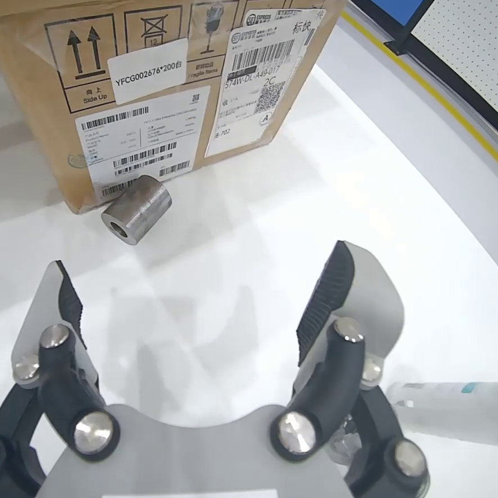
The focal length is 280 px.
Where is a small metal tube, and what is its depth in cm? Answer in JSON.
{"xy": [136, 210], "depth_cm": 20.8}
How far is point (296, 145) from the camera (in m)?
0.320
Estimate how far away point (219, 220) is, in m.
0.263
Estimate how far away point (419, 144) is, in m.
1.369
